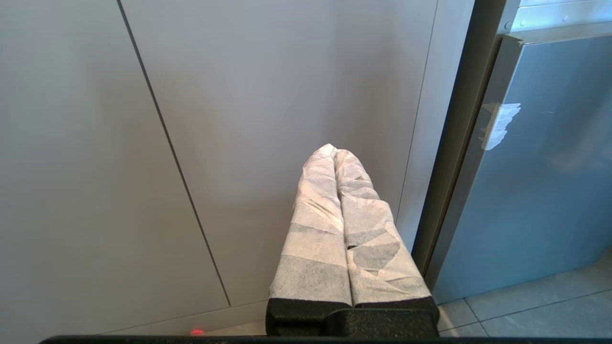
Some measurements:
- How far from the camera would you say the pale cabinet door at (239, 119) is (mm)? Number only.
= 523
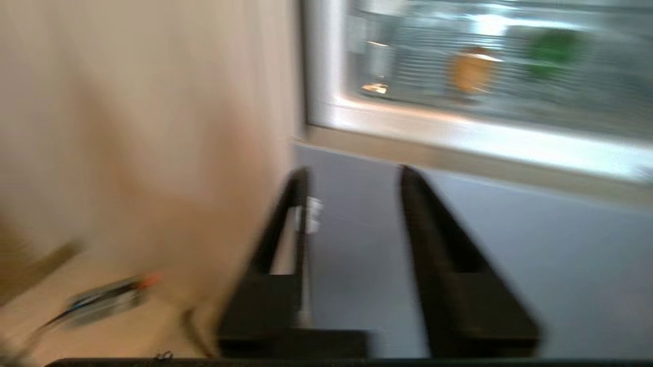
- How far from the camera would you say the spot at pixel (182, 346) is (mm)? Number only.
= 1054
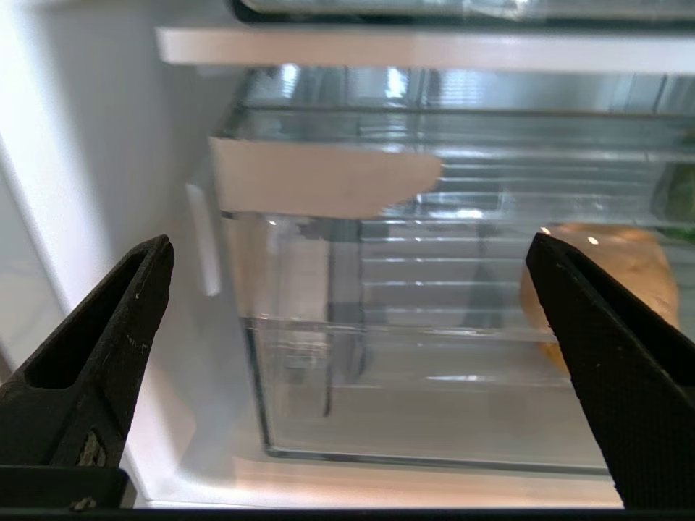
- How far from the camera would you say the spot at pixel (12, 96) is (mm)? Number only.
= 122
